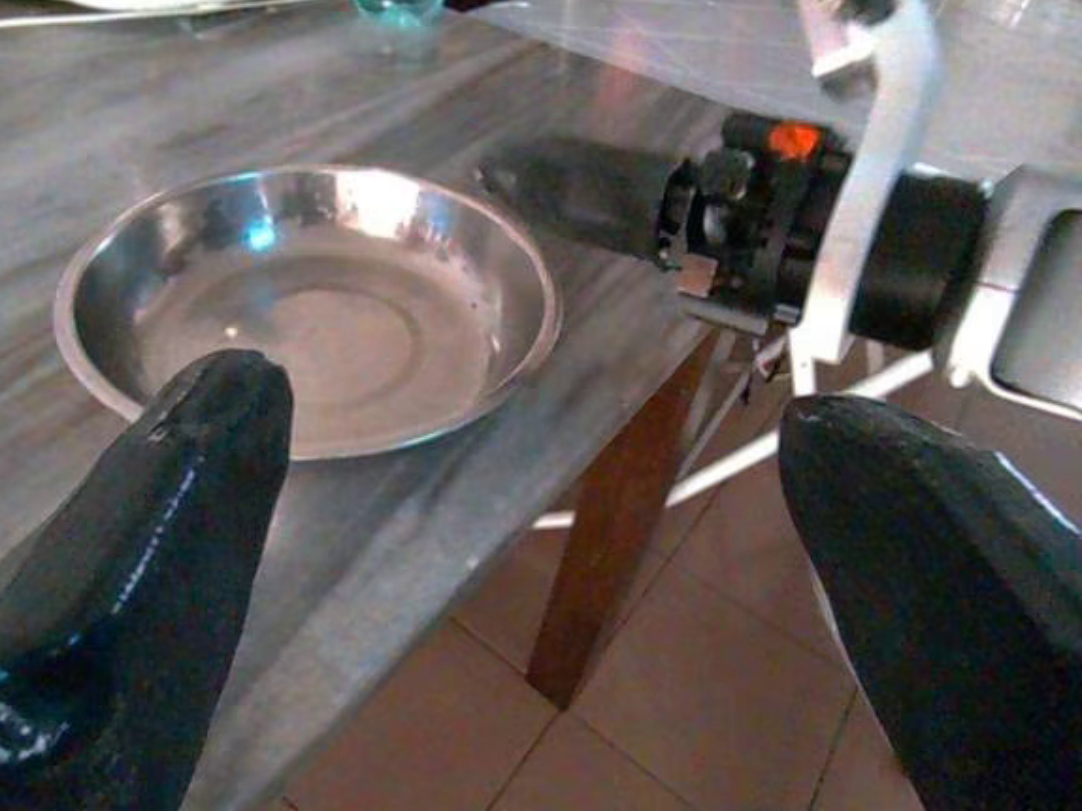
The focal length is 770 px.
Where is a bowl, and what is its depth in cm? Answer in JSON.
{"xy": [311, 302], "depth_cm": 28.3}
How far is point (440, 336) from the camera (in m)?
0.28
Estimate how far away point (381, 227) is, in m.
0.32
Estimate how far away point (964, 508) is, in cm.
7.1
